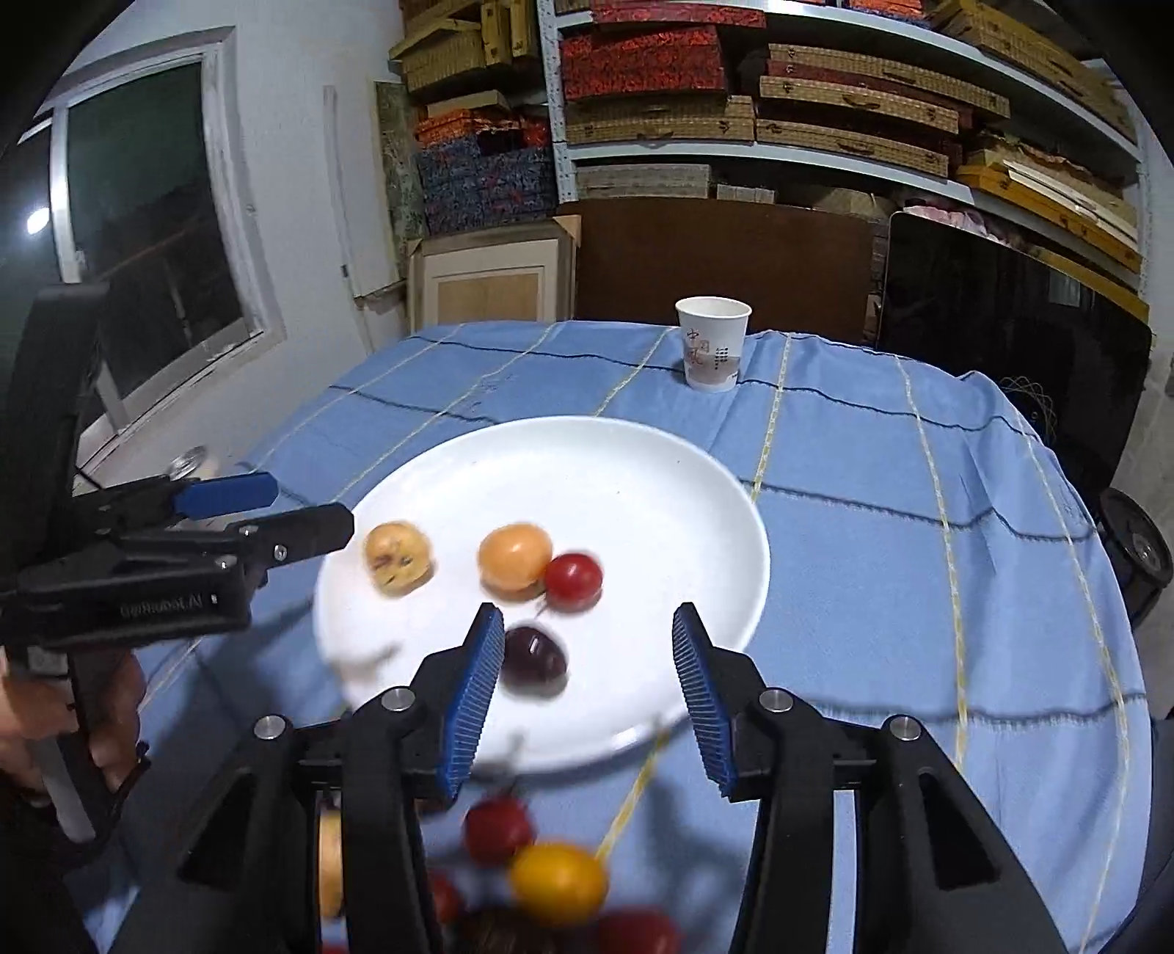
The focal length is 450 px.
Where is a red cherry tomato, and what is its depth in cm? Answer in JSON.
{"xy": [574, 578], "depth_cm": 22.6}
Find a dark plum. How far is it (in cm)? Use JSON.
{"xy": [533, 655], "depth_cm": 19.5}
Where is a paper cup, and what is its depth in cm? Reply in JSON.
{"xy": [711, 344], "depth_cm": 39.6}
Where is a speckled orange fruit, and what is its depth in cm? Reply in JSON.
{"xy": [400, 557], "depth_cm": 23.8}
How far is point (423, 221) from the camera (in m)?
1.397
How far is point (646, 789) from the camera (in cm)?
16.9
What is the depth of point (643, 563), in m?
0.264
